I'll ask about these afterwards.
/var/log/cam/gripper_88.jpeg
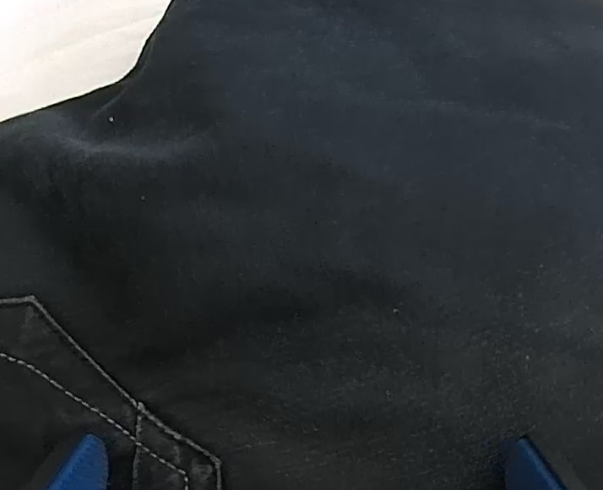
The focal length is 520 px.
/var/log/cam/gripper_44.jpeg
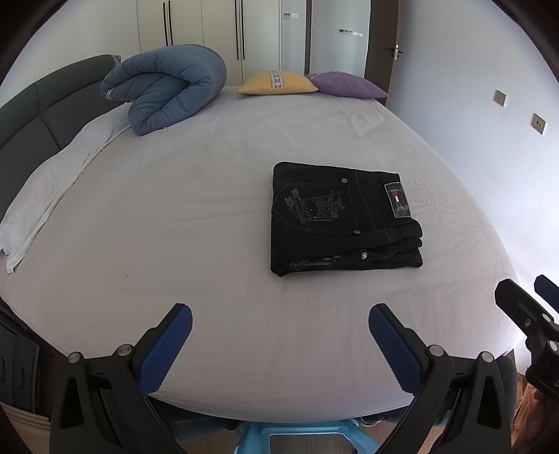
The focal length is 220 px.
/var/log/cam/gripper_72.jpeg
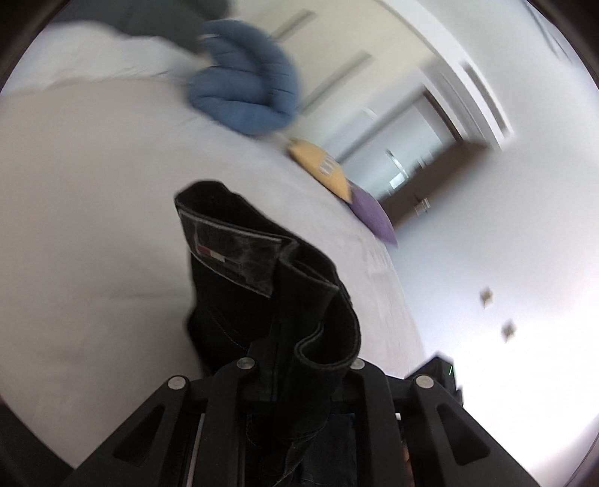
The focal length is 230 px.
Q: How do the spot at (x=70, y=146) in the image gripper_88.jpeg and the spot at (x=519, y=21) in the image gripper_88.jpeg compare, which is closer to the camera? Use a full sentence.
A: Of the spot at (x=70, y=146) in the image gripper_88.jpeg and the spot at (x=519, y=21) in the image gripper_88.jpeg, the one in front from the camera's view is the spot at (x=70, y=146) in the image gripper_88.jpeg.
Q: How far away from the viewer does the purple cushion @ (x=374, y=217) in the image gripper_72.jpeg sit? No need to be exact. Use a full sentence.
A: The distance between the camera and the purple cushion @ (x=374, y=217) in the image gripper_72.jpeg comes out to 1112 mm.
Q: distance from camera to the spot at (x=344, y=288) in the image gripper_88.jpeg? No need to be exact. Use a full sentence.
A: Seen from the camera, the spot at (x=344, y=288) in the image gripper_88.jpeg lies at a depth of 107 mm.
